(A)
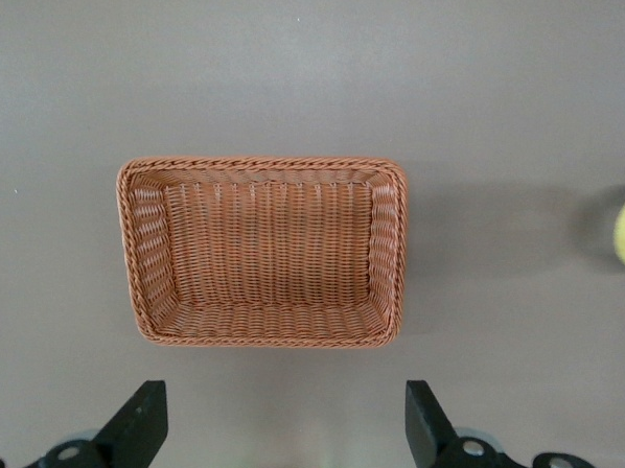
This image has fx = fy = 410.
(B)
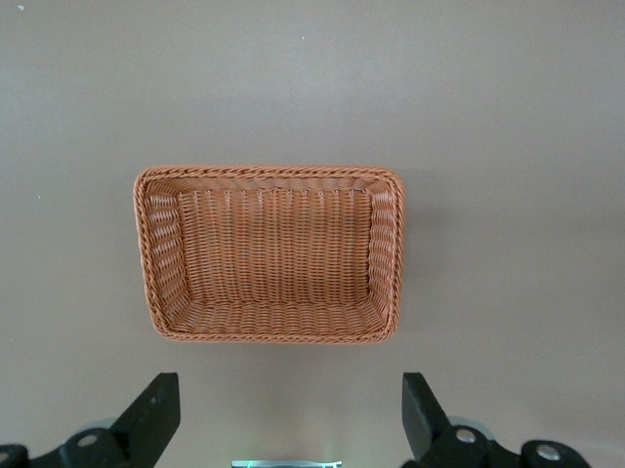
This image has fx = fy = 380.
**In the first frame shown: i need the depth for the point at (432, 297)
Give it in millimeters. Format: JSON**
{"estimate_mm": 567}

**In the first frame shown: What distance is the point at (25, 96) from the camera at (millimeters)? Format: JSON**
{"estimate_mm": 508}

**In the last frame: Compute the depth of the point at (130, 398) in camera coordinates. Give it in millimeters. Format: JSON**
{"estimate_mm": 621}

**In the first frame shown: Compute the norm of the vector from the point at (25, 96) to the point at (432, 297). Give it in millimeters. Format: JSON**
{"estimate_mm": 595}

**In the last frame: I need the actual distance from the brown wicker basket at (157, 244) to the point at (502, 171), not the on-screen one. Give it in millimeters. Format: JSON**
{"estimate_mm": 481}

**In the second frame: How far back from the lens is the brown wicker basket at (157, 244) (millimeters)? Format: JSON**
{"estimate_mm": 506}

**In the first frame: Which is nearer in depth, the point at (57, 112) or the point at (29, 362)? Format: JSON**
{"estimate": "point at (57, 112)"}

